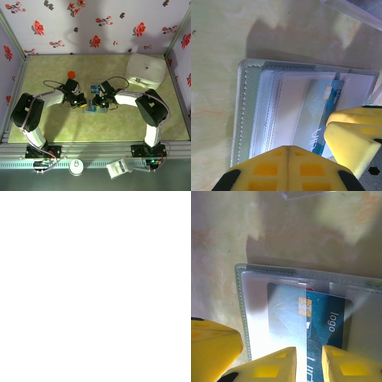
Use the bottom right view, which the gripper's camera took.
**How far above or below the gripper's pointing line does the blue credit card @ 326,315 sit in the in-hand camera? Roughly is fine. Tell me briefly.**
The blue credit card @ 326,315 is 24 mm up.

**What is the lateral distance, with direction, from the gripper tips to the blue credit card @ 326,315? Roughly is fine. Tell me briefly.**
Probably 9 mm right.

